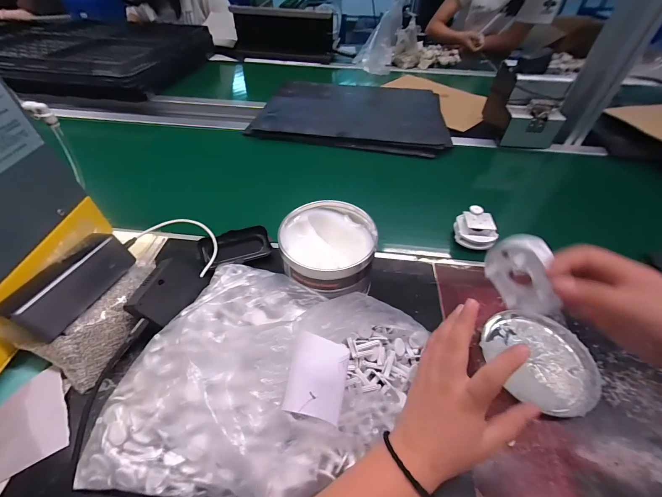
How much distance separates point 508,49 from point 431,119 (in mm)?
1021

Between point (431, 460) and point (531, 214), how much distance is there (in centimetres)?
92.9

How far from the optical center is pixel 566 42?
1.417 meters

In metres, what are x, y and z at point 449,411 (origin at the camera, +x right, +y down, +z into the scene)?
(0.097, 0.133, 0.244)

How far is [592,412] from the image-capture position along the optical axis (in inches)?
12.83

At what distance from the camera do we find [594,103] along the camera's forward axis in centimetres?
72.9

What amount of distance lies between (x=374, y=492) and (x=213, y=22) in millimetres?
1707

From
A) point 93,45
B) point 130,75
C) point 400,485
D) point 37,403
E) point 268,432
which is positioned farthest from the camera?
point 93,45

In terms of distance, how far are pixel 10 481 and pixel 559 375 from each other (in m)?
0.601

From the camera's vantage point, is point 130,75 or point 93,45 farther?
point 93,45

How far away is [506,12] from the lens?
4.355 ft

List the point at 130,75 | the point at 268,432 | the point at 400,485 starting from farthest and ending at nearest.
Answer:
the point at 130,75
the point at 268,432
the point at 400,485

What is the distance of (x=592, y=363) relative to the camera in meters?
0.366

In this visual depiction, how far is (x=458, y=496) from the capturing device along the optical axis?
0.284m

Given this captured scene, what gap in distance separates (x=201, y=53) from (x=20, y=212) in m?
1.072

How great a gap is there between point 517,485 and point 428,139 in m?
0.655

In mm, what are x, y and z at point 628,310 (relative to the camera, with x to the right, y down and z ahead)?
(231, 48, 232)

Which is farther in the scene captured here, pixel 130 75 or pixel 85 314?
pixel 130 75

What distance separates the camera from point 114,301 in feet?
1.187

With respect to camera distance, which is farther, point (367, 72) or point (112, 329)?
point (367, 72)

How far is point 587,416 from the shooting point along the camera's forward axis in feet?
1.055

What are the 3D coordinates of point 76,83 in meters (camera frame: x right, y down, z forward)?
(-0.688, -0.444, 0.806)

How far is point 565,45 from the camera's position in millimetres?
1402
